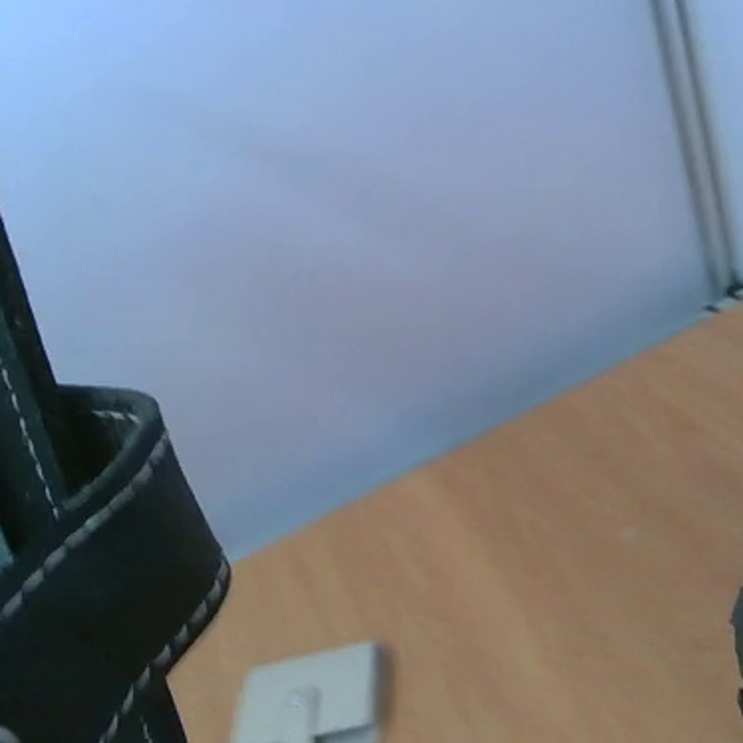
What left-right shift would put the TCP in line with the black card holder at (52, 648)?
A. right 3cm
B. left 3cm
B

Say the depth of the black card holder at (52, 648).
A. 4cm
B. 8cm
B

